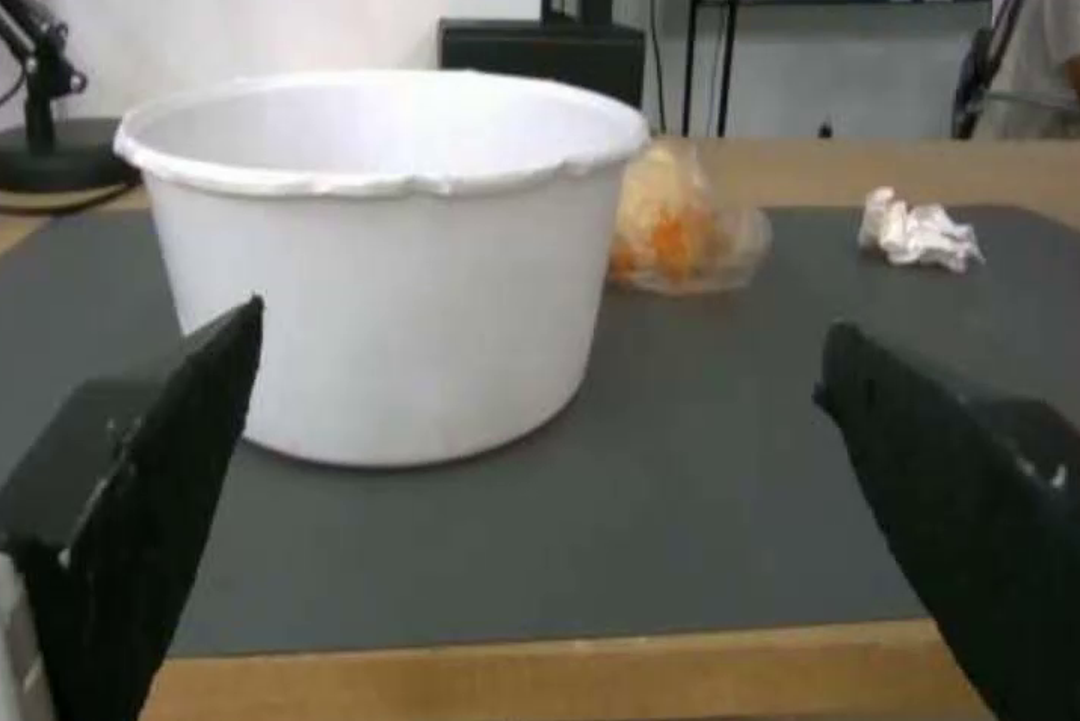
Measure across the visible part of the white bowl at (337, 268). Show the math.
True size ≈ 17.5 cm
Edges: (169, 272), (605, 264)
Size in pixels = √((605 - 169)² + (272 - 264)²) = 436 px
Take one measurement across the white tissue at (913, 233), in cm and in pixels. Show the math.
True size ≈ 8.1 cm
Edges: (863, 216), (982, 257)
Size in pixels = √((982 - 863)² + (257 - 216)²) = 126 px
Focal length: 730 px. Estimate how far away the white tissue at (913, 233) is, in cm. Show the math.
Distance = focal length × true size / size in pixels = 730 × 8.1 / 126 = 46.9 cm
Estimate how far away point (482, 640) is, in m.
0.224
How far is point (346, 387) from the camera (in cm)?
26.7
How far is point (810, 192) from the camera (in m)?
0.639
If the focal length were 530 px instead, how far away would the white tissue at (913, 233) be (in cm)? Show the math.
Distance = focal length × true size / size in pixels = 530 × 8.1 / 126 = 34.1 cm
